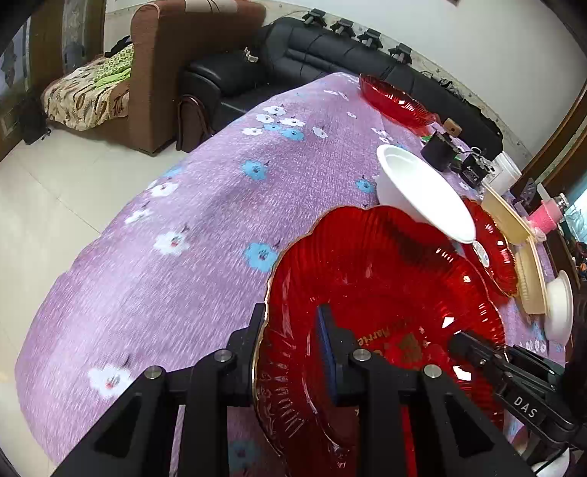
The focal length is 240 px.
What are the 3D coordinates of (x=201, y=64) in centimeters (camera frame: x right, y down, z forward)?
(-45.4, -87.5, 86.6)

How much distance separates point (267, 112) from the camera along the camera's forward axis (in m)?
0.246

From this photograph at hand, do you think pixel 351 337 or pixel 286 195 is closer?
pixel 351 337

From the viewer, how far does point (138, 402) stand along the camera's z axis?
0.049 m

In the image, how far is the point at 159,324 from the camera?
0.102 metres

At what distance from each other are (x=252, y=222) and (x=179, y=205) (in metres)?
0.053

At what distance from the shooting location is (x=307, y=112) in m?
0.274

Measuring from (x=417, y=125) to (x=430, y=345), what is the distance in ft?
1.493

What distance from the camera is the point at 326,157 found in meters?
0.236

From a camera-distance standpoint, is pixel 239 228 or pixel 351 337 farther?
pixel 239 228

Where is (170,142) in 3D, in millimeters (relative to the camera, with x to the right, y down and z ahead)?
(-763, -607, 1226)

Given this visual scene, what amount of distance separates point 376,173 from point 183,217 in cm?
21.4

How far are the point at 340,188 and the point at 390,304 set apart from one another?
11.6 centimetres

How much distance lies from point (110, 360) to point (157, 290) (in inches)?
1.98

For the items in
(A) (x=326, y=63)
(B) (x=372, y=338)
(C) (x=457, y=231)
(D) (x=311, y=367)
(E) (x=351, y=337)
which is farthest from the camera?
(A) (x=326, y=63)

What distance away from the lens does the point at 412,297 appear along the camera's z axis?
0.550 ft

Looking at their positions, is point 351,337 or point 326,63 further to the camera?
point 326,63

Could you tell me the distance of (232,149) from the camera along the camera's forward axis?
0.194 metres

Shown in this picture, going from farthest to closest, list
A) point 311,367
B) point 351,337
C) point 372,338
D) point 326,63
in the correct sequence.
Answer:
point 326,63 > point 372,338 > point 311,367 > point 351,337

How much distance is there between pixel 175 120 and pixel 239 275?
4.481ft

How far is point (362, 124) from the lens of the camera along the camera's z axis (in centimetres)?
32.9

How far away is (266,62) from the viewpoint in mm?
1147

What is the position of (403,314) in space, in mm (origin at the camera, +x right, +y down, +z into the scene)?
(85, 58, 159)
